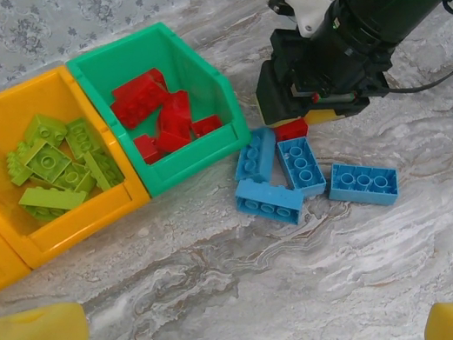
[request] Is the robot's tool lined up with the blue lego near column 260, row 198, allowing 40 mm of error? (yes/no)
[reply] no
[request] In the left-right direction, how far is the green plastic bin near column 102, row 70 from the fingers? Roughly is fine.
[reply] The off-center distance of the green plastic bin from the gripper centerline is 174 mm left.
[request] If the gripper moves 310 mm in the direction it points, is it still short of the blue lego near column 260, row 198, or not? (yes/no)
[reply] no
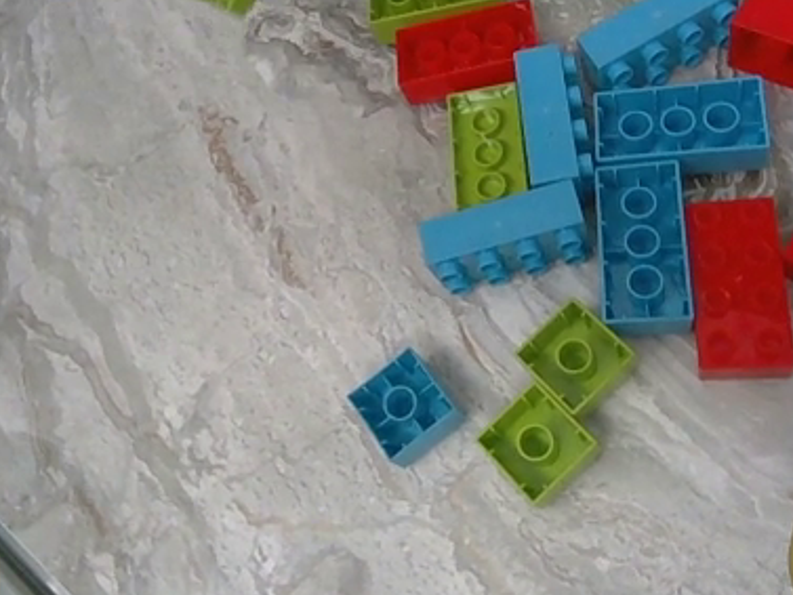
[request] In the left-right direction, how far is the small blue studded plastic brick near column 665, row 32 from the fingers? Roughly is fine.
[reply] The off-center distance of the small blue studded plastic brick near column 665, row 32 from the gripper centerline is 115 mm right.
